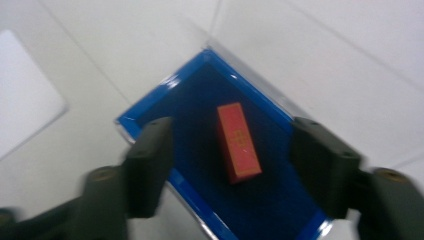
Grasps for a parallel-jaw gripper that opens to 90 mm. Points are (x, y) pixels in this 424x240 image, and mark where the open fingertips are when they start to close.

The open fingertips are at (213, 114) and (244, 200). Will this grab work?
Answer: Yes

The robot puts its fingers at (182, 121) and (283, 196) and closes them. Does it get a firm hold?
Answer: Yes

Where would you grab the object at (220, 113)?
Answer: [[202, 159], [260, 145]]

